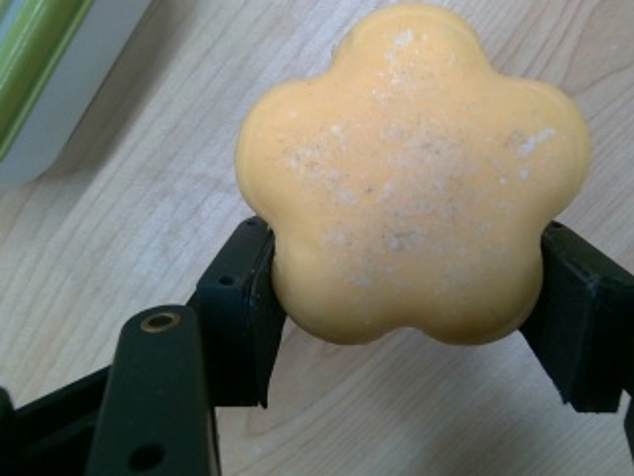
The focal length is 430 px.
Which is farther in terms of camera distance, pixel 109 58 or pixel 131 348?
pixel 109 58

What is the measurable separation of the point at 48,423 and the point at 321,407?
3.63 inches

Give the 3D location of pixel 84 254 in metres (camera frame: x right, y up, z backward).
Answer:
(-0.077, -0.006, -0.149)

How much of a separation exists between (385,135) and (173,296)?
0.338 ft

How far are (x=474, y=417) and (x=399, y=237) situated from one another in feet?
0.317

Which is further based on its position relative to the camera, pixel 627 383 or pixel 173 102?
pixel 173 102

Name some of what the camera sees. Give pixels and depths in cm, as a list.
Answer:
- chunky orange-yellow bar [413, 173]: 7.0 cm

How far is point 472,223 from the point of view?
70 mm

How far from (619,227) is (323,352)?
0.331ft

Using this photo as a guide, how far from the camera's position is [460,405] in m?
0.138

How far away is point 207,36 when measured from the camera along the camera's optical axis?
0.134 m

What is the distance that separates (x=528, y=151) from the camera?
0.223 ft

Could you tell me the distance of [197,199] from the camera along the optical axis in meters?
0.142

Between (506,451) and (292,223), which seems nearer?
(292,223)

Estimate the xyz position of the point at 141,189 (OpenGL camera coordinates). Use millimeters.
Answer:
(-56, 16, -144)

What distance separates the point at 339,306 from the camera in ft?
0.245

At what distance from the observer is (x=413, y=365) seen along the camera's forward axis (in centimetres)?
13.8

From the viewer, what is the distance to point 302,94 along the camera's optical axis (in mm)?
74
